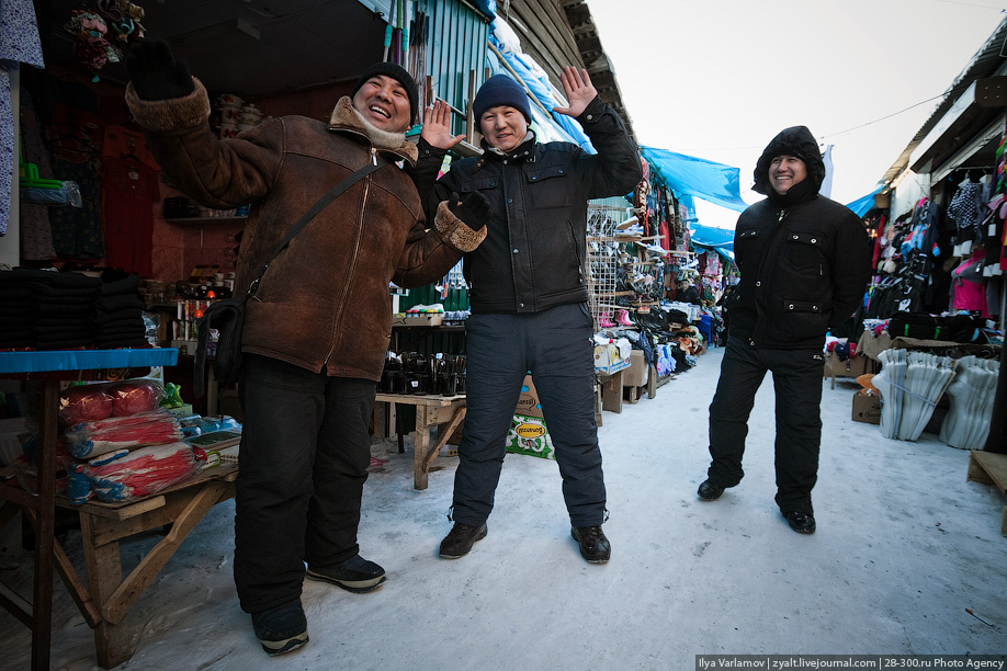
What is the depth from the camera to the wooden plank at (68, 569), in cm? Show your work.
Edge pixels: (28, 509), (97, 626)
Physical span parallel to the image plane ~ 44.7 cm
Apparent span = sqrt((97 - 28)**2 + (626 - 509)**2) = 136 px
Focal length ~ 520 px
Depth = focal length * physical span / apparent span = 520 * 44.7 / 136 = 170.9 cm
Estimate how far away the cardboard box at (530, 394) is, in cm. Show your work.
Edge pixels: (528, 374), (528, 416)
Physical span parallel to the image plane ~ 34.0 cm
Apparent span = 416 - 374 = 42 px
Depth = focal length * physical span / apparent span = 520 * 34.0 / 42 = 421.0 cm
